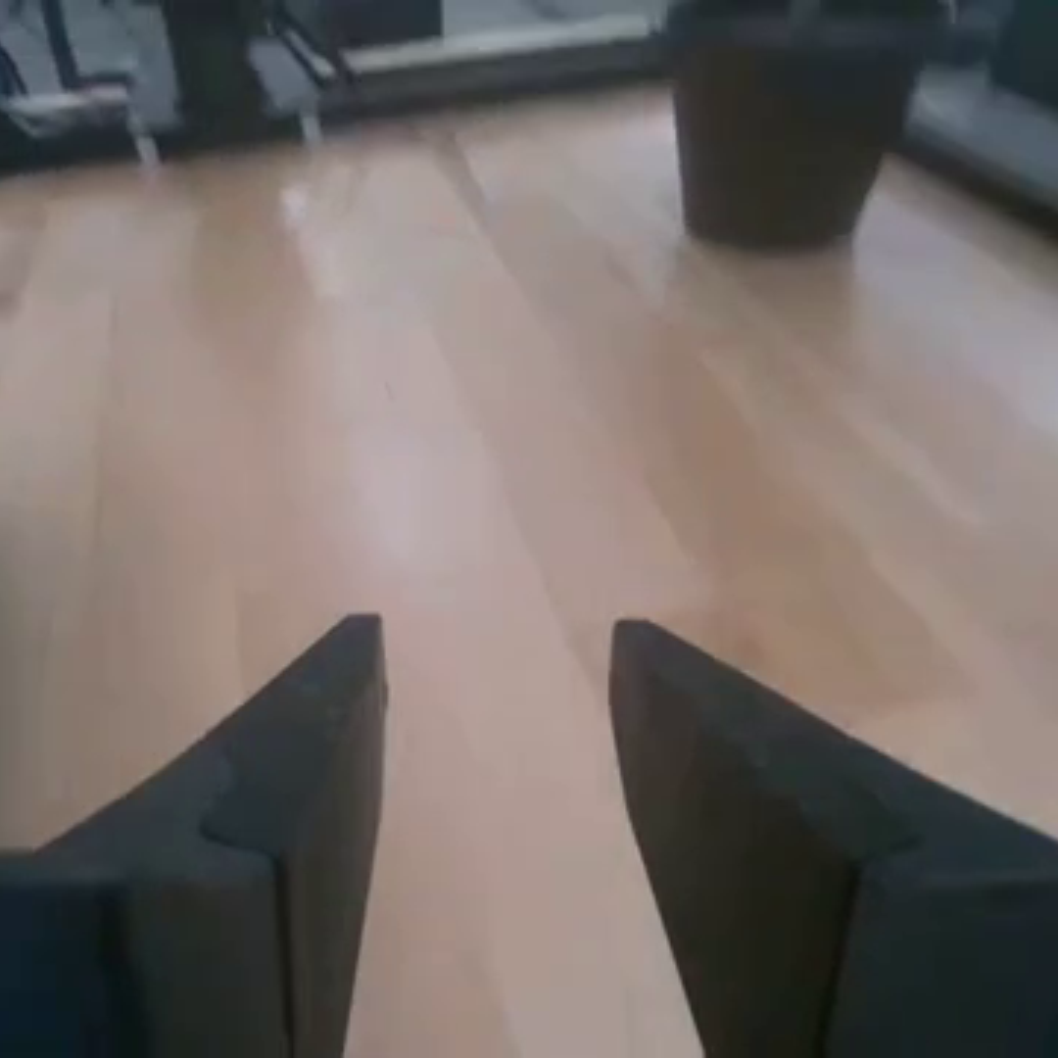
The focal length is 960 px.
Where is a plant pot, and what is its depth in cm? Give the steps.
Position in the image: (792, 86)
Endpoints: (677, 126), (901, 132)
Size in the image = sqrt((901 - 677)^2 + (132 - 126)^2) = 224 px
Actual size ≈ 9.5 cm
Depth = focal length * actual size / size in the image = 960 * 9.5 / 224 = 40.7 cm
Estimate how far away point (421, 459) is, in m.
0.339
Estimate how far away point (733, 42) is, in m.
0.394
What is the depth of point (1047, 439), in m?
0.319
